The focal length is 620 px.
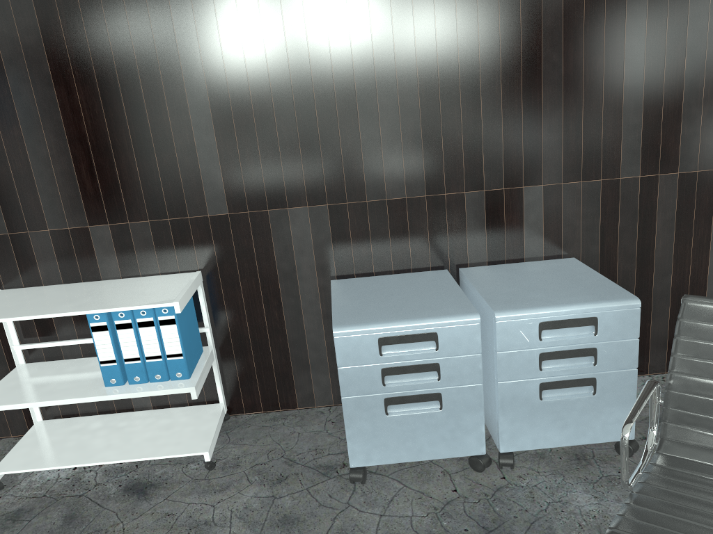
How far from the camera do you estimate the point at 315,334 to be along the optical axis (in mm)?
2563

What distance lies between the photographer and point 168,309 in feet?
7.03

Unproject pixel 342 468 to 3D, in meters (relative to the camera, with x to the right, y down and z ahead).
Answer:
(-0.05, 0.73, 2.24)

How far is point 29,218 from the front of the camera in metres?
2.35

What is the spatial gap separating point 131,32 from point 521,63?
1.41 m

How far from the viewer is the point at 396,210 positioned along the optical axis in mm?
2415

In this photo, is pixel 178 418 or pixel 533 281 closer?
pixel 533 281

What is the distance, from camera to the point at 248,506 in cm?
208

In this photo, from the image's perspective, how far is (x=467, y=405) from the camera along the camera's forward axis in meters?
2.05

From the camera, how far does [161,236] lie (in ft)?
7.88

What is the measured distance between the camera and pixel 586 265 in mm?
2523

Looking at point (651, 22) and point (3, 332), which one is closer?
point (651, 22)

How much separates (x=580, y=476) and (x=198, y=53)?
1.99m

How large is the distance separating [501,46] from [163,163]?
1329mm

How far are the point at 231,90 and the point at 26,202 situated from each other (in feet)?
2.92

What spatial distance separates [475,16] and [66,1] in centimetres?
145

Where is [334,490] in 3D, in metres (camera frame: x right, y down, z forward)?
(-0.08, 0.77, 2.12)

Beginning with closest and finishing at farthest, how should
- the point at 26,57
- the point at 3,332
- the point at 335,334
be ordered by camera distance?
the point at 335,334 < the point at 26,57 < the point at 3,332

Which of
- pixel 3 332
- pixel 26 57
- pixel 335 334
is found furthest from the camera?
pixel 3 332

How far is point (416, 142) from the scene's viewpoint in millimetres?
2344

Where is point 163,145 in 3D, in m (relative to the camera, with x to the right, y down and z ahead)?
(-0.72, -0.45, 2.30)

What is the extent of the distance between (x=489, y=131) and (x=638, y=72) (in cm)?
59

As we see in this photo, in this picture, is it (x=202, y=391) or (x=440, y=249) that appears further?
(x=202, y=391)
